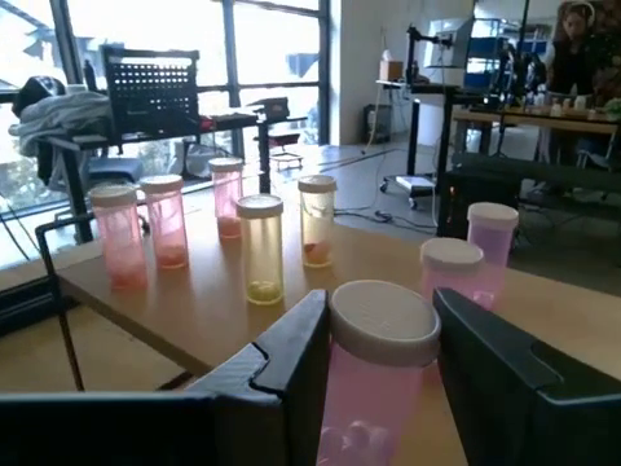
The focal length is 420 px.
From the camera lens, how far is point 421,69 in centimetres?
340.5

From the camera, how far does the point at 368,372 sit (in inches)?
3.60

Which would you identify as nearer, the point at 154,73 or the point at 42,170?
the point at 154,73

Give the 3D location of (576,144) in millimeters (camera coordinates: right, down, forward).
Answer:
(2213, -739, 3302)

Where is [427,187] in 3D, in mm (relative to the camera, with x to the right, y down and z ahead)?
(976, -381, 3424)

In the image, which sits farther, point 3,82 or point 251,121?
point 3,82

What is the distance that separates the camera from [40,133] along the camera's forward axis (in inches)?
88.67

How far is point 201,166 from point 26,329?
3.550 m

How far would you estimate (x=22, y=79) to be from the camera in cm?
307.4

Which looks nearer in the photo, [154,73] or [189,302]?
[189,302]

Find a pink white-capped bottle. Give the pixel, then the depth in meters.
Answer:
[371, 369], 0.090 meters

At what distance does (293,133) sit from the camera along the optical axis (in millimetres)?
4652

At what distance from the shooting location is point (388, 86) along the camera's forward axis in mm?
3392

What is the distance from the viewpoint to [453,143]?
10.867 ft

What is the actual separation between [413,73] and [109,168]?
7.441 feet

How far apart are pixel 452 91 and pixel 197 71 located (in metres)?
1.884

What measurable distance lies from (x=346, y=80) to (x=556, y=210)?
331.6cm

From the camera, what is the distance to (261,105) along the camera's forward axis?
2.879m
